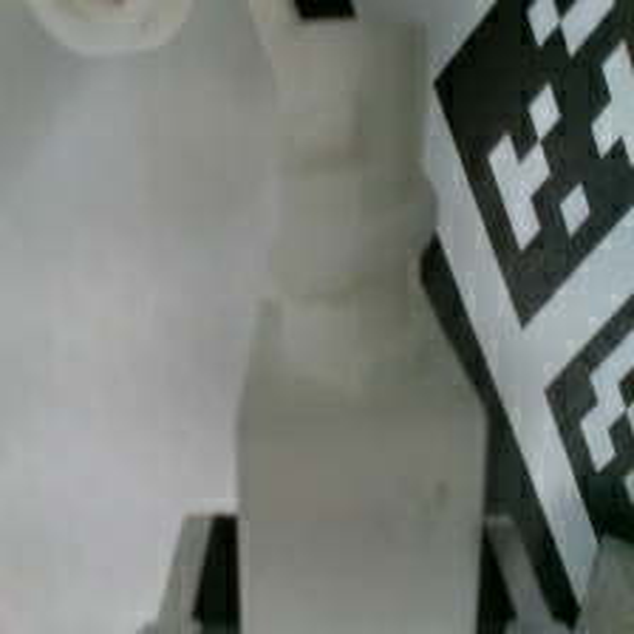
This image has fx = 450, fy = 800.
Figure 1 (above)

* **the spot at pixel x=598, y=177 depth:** 0.122 meters.
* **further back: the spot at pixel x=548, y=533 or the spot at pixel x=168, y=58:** The spot at pixel x=548, y=533.
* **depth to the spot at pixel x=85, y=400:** 0.134 meters.
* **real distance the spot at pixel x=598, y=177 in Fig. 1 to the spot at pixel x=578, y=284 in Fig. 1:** 0.017 meters.
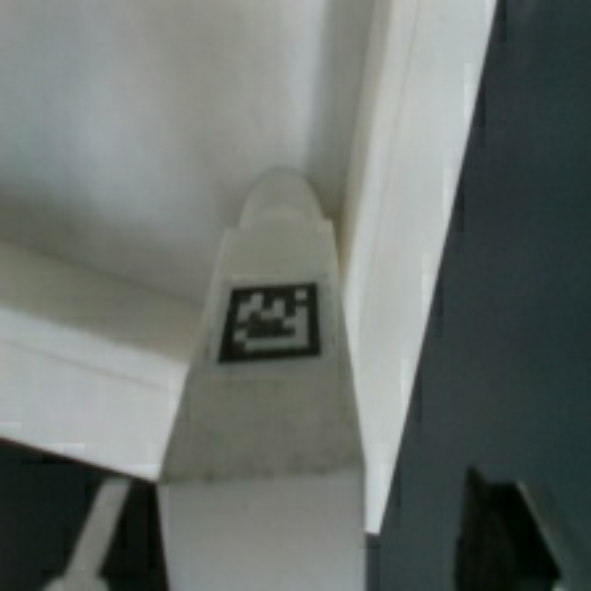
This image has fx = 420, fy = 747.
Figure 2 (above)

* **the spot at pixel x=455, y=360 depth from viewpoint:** 0.169 meters.
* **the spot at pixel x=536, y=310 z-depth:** 0.166 meters.
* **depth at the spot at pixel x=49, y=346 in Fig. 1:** 0.131 meters.
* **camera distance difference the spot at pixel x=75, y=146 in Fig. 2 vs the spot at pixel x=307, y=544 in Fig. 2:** 0.076 meters.
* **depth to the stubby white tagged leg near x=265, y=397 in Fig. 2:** 0.074 meters.
